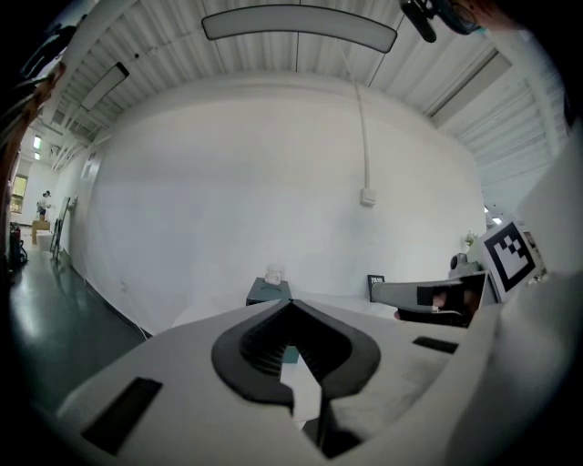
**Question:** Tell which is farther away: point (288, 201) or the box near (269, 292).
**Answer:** point (288, 201)

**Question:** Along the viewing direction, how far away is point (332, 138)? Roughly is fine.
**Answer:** 76 centimetres

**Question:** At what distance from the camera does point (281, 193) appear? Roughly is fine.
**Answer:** 72 centimetres

